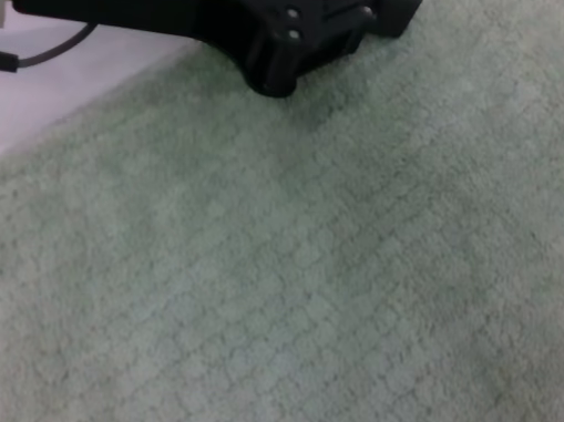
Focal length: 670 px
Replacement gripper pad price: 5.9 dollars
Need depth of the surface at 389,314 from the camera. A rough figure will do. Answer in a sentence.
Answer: The surface at 389,314 has a depth from the camera of 9 inches.
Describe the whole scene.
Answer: A soft, greenish-grey fabric with a faint repeating pattern fills most of the view. Black mechanical parts with small screws reach in from the top, and a pale, plain area with a dark cable shows in the upper left corner. The image is rather blurry.
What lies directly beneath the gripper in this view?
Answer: A textured, greenish-grey fabric surface is beneath it.
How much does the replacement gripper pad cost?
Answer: 5.9 dollars
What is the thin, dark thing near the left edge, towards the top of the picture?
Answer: It looks like a dark cable.
